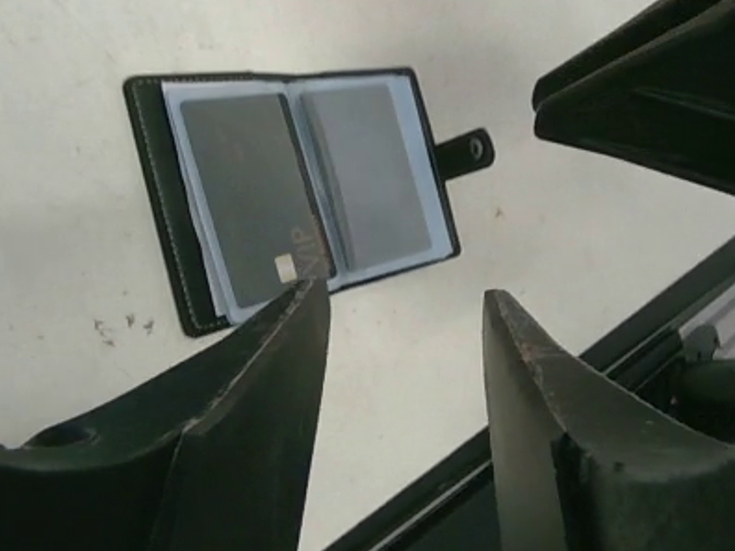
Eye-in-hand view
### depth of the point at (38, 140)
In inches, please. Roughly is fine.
10 inches.

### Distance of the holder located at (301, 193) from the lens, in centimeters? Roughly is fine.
Somewhere near 32 centimeters.

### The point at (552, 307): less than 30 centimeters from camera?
Nope.

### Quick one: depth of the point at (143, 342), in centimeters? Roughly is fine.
I'd say 28 centimeters.

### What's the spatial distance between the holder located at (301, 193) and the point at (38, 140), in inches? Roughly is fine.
approx 4 inches

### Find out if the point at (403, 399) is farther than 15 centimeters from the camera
Yep.

